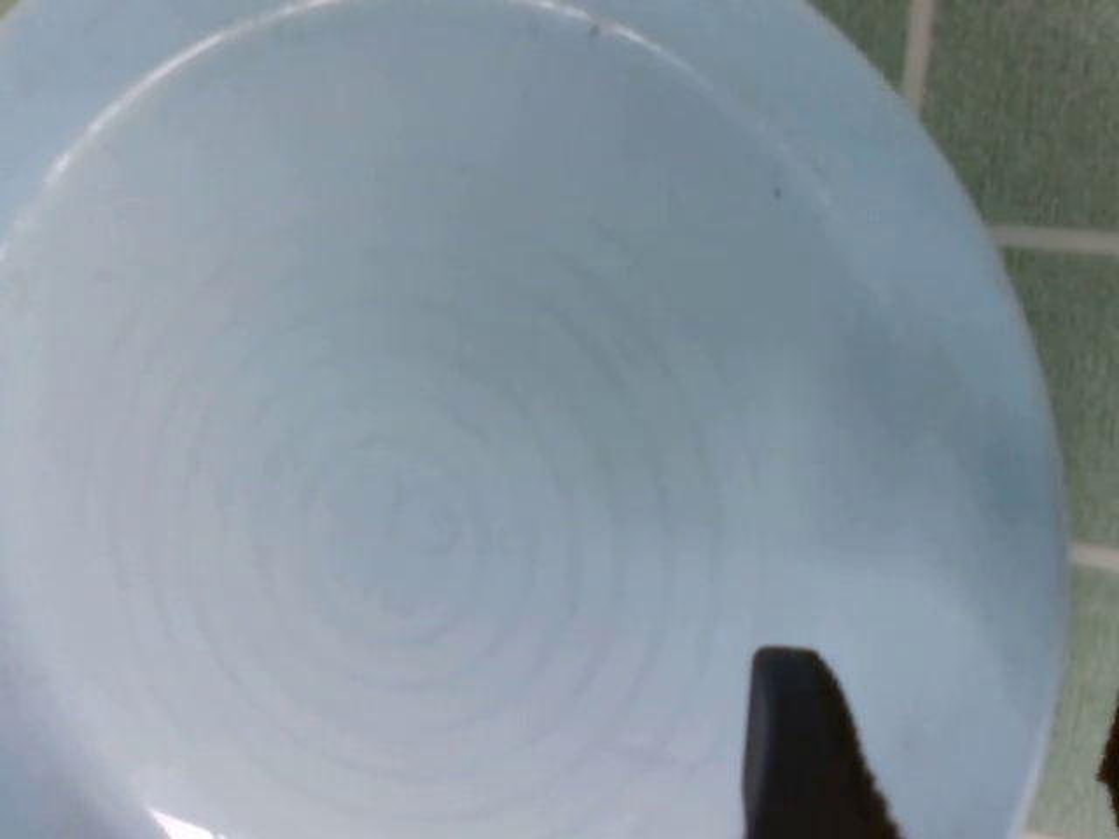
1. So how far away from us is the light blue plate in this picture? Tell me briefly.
I'd say 0.180 m.
